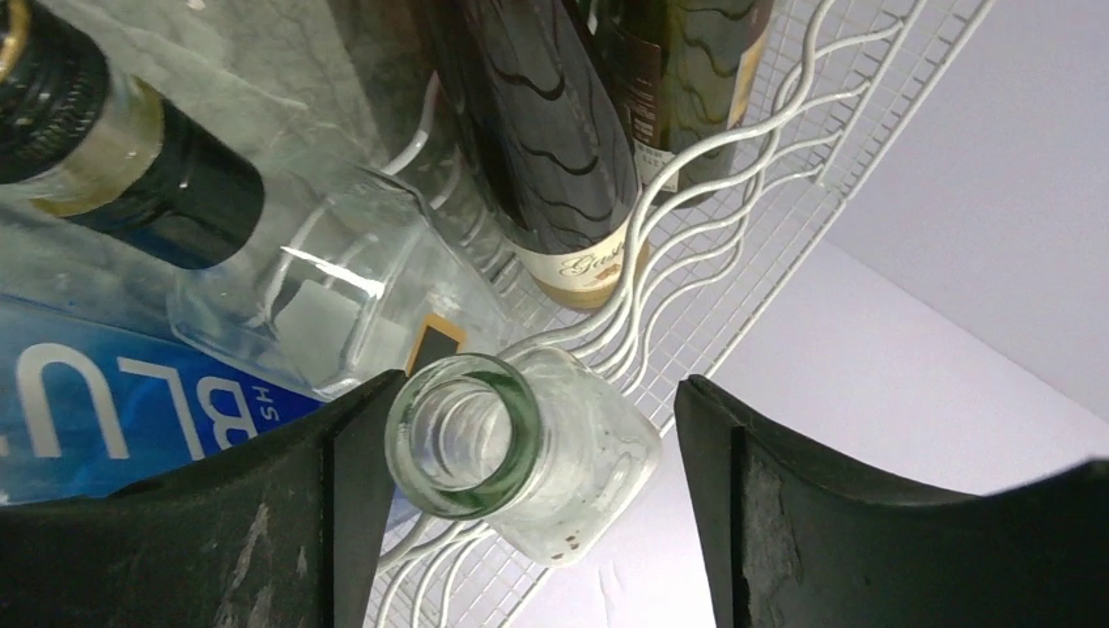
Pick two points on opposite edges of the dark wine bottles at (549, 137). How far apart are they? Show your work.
True size ~ 5.9 cm
Edge pixels: (475, 172), (615, 108)
Apparent size = sqrt((615 - 475)**2 + (172 - 108)**2) = 154 px
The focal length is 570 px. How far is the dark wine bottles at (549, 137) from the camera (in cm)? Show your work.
Depth = focal length * true size / apparent size = 570 * 5.9 / 154 = 21.8 cm
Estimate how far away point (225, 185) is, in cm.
11.5
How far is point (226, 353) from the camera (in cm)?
15.1
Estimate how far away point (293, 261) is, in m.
0.136
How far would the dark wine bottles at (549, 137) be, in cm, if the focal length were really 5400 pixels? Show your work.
Depth = focal length * true size / apparent size = 5400 * 5.9 / 154 = 206.9 cm
